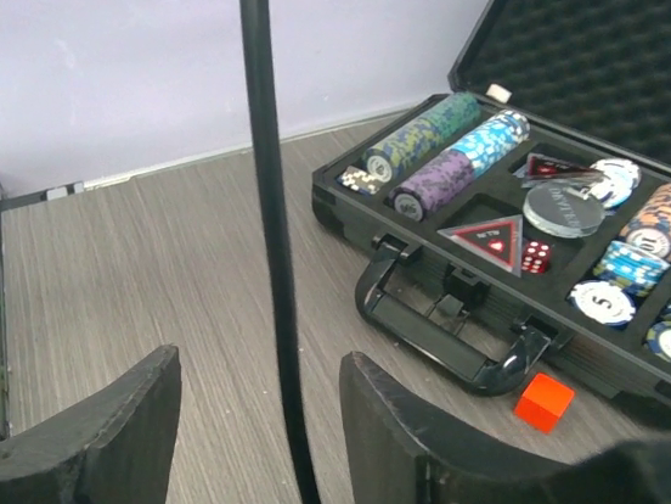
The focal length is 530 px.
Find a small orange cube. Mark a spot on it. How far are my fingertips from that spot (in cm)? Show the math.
Where the fingertips would meet: at (257, 362), depth: about 14.9 cm
Small orange cube: at (545, 401), depth: about 34.0 cm
Ahead = object depth - fingertip depth = 34.0 - 14.9 = 19.1 cm
Right of the fingertips: about 18.3 cm
Down from the fingertips: about 4.8 cm
Distance = sqrt(ahead^2 + right^2 + down^2) = sqrt(19.1^2 + 18.3^2 + 4.8^2) = 26.9 cm
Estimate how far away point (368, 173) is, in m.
0.477
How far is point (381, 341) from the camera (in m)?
0.406
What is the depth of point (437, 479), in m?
0.063
